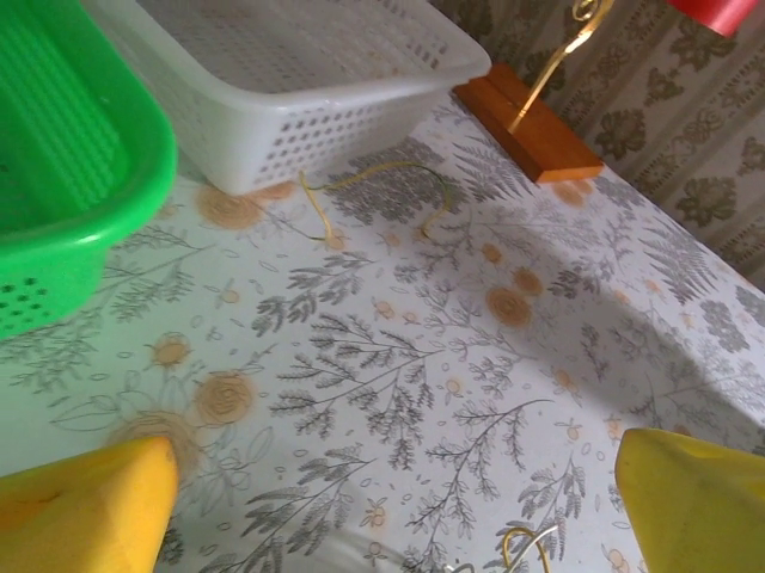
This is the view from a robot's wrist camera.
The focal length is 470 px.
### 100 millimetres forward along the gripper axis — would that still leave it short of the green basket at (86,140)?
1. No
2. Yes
2

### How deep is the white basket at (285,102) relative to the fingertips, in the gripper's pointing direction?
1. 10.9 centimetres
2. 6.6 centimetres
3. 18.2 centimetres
3

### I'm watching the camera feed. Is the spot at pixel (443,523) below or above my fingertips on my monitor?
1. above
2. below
2

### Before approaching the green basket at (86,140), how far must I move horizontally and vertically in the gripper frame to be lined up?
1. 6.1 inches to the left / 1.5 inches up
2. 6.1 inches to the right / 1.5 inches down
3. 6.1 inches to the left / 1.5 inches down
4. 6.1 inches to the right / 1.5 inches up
1

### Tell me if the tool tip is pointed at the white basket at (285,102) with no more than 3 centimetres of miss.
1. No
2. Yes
1

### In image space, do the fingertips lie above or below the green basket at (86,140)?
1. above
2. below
2

